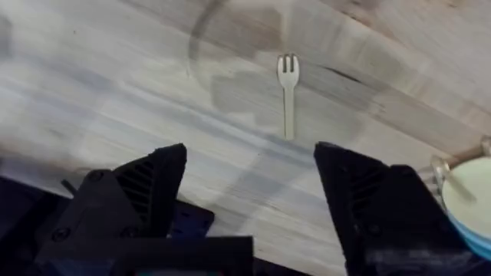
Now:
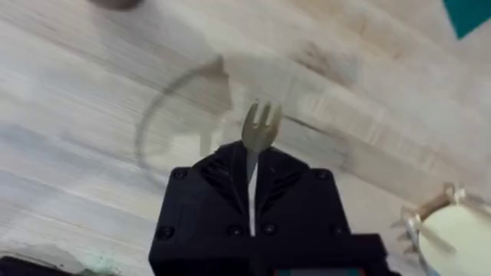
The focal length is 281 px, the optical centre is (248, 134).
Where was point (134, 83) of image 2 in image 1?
[187, 35]
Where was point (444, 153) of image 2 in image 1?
[489, 107]
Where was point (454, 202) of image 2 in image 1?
[488, 155]
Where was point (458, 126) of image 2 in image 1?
out of view
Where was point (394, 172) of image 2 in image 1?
[430, 123]
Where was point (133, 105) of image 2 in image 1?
[187, 54]
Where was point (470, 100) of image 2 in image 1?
out of view
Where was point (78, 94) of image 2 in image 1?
[140, 44]
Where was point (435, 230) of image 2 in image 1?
[461, 179]
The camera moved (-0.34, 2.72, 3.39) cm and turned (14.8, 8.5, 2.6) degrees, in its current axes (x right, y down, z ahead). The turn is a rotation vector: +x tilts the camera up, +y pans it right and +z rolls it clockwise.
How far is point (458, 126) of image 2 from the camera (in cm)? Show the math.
In image 1: out of view, so can't triangulate
Estimated depth ≈ 37.1 cm
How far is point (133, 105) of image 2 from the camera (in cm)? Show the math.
In image 1: (187, 54)
Lens distortion: small
Without the rotation = (187, 54) rotated by (-14.8, -8.5, -2.6) degrees = (143, 131)
Parallax in y = 131 − 105 = 26 px
Pixels from centre = 131 − 134 = -3 px
Depth = (focal length × move down − pixels from centre × move ahead) ÷ parallax = (281 × 2.72 − (-3) × 3.39) ÷ 26 = (764.32 − (-10.17)) ÷ 26 = 774.49 ÷ 26 = 29.8 cm
